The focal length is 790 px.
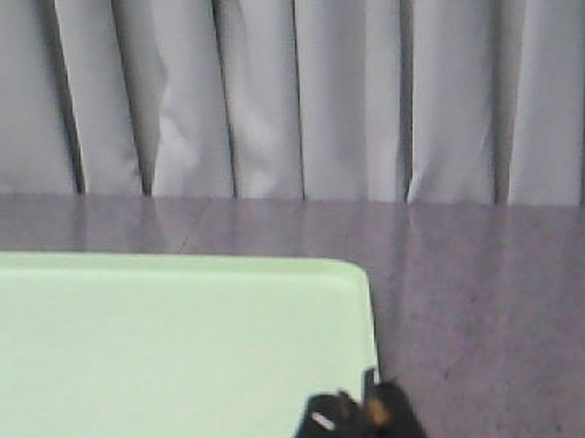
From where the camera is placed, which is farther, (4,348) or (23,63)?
(23,63)

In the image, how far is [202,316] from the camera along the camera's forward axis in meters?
0.50

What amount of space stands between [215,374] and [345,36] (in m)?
0.41

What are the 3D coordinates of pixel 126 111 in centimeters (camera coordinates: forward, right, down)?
(77.2, -15.7, -10.2)

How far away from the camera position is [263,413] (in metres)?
0.39

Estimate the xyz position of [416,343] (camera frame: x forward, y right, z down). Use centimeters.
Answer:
(46.5, 7.3, 7.4)

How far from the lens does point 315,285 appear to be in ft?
1.80

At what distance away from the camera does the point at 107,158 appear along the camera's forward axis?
77.8 centimetres

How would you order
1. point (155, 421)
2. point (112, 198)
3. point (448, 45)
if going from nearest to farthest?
point (155, 421) < point (448, 45) < point (112, 198)

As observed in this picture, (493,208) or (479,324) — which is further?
(493,208)

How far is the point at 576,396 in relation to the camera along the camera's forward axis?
1.322 feet

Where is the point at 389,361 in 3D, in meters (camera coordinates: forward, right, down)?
(0.442, 0.054, 0.080)

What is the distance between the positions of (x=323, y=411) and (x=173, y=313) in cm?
40.7

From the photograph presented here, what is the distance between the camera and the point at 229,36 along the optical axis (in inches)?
29.51

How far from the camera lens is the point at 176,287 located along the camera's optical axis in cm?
54.6

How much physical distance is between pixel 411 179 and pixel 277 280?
0.26 metres

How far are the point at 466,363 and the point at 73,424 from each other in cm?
21.0

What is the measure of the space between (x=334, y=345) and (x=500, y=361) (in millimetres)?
95

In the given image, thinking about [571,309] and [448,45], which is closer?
[571,309]

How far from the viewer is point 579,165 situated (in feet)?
2.44

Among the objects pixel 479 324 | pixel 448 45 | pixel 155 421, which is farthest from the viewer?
pixel 448 45

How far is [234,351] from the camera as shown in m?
0.45

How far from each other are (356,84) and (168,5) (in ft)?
0.61
